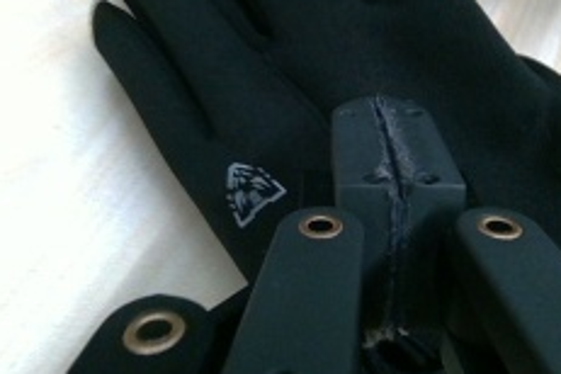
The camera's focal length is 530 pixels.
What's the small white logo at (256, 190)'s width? 1.2 cm
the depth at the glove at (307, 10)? 17.9 cm
